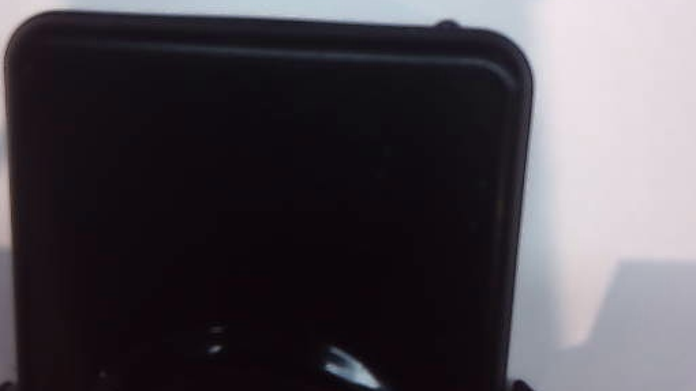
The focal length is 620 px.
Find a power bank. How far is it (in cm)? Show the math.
Location: (269, 239)
Edges: (14, 247), (515, 247)
Span in pixels = 515 - 14 = 501 px
Real span ≈ 6.7 cm
Distance from the camera = focal length * real span / span in pixels = 620 * 6.7 / 501 = 8.3 cm
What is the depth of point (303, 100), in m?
0.078
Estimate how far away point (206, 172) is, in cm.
8.0
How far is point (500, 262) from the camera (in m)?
0.081
